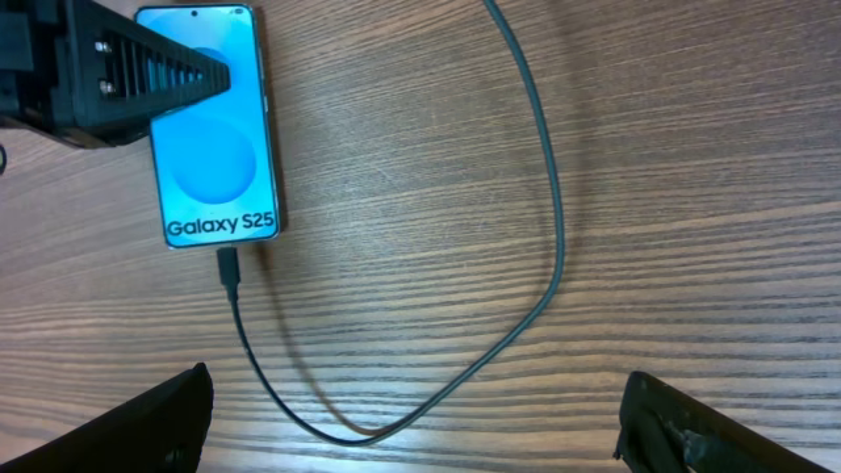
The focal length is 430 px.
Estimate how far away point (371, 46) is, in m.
0.241
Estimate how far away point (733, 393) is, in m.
0.194
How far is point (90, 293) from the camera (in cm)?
35.3
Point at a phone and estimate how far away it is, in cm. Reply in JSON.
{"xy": [212, 142], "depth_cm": 26.0}
